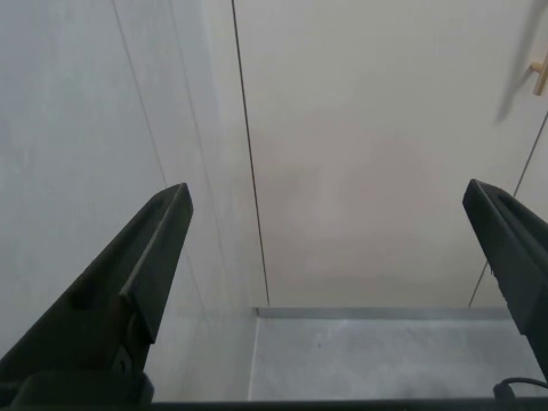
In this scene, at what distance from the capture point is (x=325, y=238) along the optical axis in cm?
61.0

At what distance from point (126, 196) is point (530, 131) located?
50.1cm

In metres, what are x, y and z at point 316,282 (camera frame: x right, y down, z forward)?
(0.080, 0.141, 0.680)

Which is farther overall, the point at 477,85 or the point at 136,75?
the point at 477,85

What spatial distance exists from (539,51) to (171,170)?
42.9 centimetres

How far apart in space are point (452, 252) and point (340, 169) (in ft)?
0.88

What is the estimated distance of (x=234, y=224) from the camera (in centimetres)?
56.4

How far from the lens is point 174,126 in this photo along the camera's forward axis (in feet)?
1.01

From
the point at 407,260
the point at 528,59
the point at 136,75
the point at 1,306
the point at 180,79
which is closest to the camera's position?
the point at 1,306

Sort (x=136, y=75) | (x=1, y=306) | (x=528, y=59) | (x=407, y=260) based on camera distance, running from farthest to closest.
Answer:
(x=407, y=260) → (x=528, y=59) → (x=136, y=75) → (x=1, y=306)

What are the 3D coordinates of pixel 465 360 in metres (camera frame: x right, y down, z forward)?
(0.389, 0.314, 0.718)

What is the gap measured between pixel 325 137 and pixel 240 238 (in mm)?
221

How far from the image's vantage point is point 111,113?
0.701 feet

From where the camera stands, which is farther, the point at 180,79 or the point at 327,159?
the point at 327,159

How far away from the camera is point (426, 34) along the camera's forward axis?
39.8 centimetres

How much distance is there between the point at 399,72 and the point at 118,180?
1.124 feet

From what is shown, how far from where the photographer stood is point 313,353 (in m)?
0.76

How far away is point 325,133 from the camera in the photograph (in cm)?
48.5

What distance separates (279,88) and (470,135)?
263 mm

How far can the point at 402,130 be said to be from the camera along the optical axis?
47.8cm

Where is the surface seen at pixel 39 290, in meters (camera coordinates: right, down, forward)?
(-0.100, 0.037, 0.166)

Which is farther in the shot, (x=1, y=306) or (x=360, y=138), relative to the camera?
(x=360, y=138)

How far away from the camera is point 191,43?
13.89 inches
